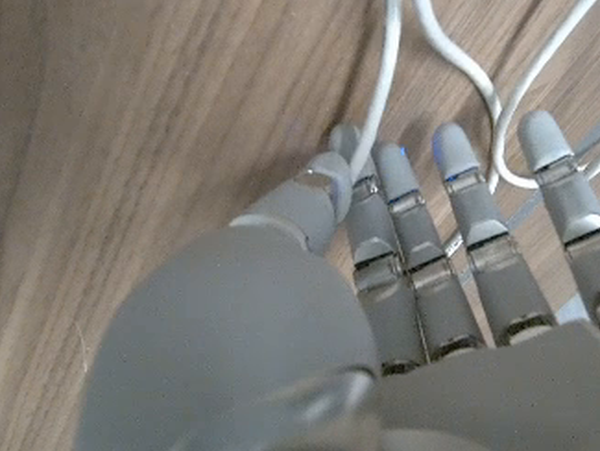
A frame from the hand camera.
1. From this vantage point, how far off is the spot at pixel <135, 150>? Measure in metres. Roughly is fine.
0.15
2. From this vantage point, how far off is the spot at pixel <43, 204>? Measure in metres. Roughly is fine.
0.15
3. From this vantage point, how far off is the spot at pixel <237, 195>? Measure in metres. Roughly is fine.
0.17
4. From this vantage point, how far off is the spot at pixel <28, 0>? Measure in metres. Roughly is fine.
0.11
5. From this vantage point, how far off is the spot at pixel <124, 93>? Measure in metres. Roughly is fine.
0.13
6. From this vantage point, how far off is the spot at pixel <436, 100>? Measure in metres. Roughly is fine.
0.17
